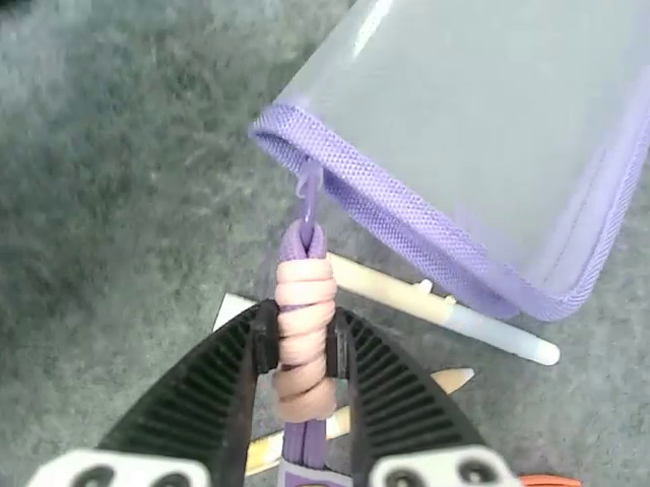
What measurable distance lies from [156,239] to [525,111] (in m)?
0.179

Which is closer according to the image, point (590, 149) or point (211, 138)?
point (211, 138)

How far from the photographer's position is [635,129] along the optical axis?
23.0cm

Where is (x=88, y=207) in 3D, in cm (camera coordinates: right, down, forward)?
(-10.0, -1.5, 18.6)

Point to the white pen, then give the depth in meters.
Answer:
[447,316], 0.207 meters

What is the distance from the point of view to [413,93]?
0.209 m

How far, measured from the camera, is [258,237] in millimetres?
199

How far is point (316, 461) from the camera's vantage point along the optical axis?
12.6cm

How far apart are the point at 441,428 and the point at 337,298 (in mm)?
123

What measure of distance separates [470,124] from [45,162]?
0.183 meters

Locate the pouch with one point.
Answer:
(486, 133)

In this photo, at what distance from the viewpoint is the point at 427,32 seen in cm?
20.9

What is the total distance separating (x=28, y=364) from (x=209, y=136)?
11.9cm

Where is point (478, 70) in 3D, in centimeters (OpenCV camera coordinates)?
(6.7, -8.1, 21.4)

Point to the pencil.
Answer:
[450,381]

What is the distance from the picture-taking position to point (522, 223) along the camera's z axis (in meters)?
0.221

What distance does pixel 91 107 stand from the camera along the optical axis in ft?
0.608

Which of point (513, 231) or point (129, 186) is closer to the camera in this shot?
point (129, 186)

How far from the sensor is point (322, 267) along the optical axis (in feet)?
0.442
